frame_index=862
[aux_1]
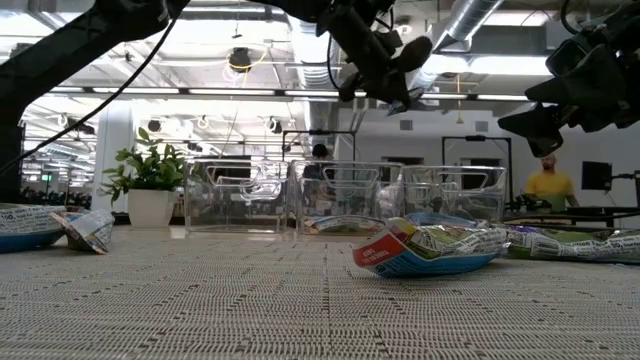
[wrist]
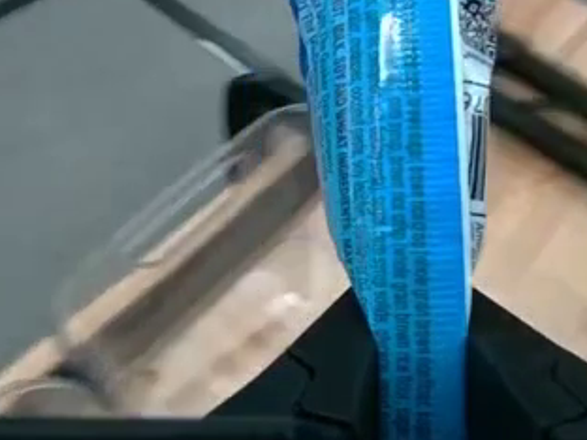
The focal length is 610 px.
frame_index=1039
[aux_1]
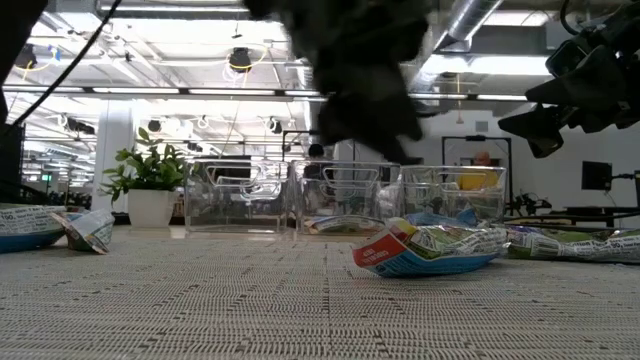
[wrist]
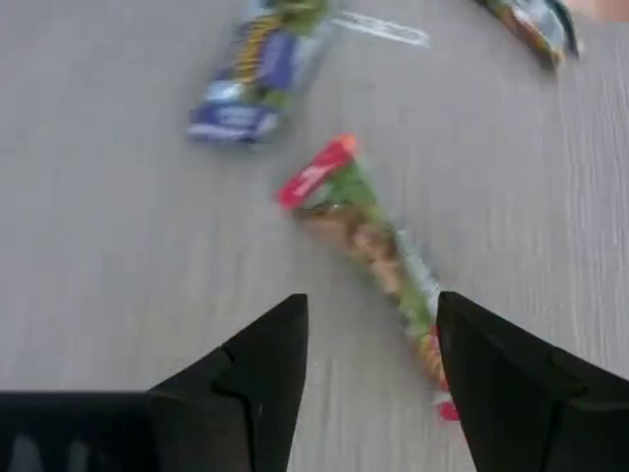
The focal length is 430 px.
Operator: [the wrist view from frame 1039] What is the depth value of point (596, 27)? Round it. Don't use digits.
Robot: Twenty-six centimetres.
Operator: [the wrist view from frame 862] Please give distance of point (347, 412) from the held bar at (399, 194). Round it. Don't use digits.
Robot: Three centimetres.
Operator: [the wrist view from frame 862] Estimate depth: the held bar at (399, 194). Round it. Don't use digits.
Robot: Eight centimetres.
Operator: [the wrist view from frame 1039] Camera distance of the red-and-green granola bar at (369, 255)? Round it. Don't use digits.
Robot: Seventeen centimetres.
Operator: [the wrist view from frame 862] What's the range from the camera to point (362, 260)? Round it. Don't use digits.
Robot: Nine centimetres.
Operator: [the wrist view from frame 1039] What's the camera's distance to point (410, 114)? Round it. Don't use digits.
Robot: Twenty-two centimetres.
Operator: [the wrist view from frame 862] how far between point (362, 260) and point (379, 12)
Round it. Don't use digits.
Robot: Three centimetres.
